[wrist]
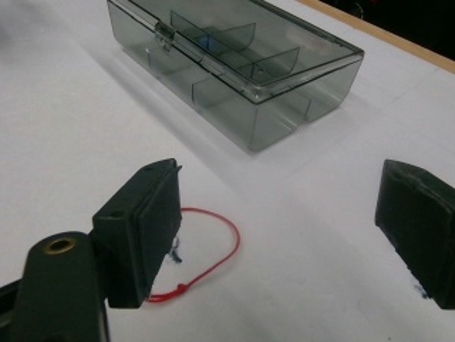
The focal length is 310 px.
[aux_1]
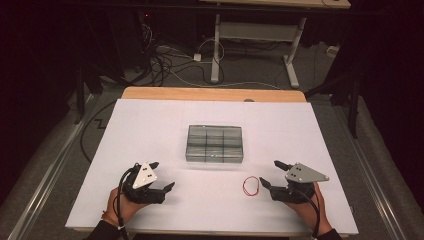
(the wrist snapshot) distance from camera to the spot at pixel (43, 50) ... 29 cm
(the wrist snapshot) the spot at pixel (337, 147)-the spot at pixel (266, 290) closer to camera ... the spot at pixel (266, 290)
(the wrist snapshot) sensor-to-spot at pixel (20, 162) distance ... 20 cm
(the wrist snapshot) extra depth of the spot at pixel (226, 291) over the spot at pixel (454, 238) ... 8 cm
